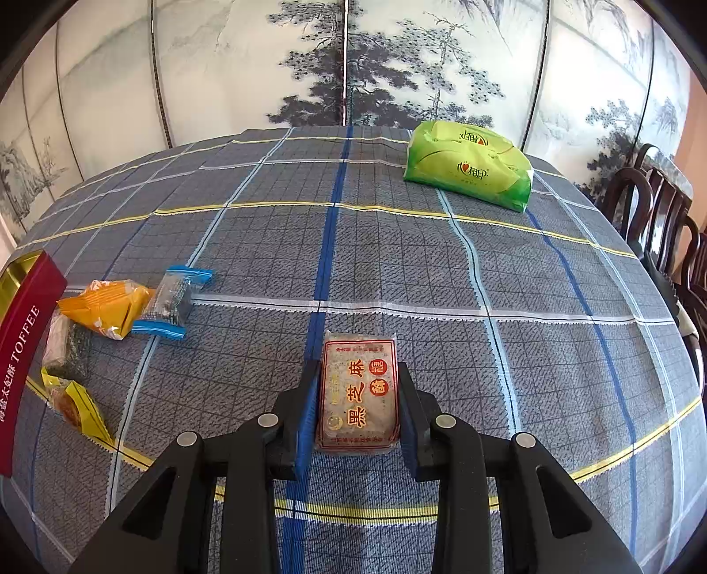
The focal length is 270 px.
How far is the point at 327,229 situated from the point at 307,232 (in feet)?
0.05

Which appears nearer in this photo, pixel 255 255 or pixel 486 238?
pixel 255 255

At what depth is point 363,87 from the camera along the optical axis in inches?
17.86

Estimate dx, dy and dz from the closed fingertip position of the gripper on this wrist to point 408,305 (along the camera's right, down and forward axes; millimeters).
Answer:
(31, -33, 28)

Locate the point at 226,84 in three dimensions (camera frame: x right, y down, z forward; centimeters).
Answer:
(-30.0, -50.1, 43.0)

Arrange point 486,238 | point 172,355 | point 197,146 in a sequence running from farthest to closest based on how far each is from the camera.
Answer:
point 197,146 > point 486,238 > point 172,355

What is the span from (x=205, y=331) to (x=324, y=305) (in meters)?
0.07

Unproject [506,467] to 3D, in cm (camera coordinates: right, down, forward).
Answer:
(4.5, 5.0, 6.0)

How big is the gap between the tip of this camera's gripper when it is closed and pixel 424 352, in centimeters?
3.7

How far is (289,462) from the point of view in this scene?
6.4 cm

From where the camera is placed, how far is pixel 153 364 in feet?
0.41

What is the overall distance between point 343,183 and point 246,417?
0.23 m

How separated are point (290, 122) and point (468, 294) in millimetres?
582

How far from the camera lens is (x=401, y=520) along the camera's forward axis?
8.3 cm

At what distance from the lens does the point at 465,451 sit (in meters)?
0.06

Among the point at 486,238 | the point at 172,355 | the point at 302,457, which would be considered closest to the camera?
the point at 302,457

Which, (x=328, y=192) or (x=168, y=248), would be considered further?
(x=328, y=192)

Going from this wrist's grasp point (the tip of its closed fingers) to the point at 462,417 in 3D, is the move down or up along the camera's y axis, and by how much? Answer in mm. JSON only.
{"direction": "down", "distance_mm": 20}

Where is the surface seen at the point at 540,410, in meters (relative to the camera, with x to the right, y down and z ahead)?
(0.100, 0.060, 0.113)

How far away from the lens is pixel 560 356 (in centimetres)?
13.3

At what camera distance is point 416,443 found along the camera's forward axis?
2.78 inches

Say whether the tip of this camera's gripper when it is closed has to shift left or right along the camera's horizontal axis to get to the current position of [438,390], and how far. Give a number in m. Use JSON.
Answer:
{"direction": "right", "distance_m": 0.040}

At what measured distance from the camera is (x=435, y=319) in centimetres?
15.1

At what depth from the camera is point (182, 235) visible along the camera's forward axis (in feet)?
0.66

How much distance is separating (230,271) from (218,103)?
595mm

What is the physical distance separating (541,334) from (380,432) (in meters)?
0.12

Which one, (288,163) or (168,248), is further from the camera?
(288,163)
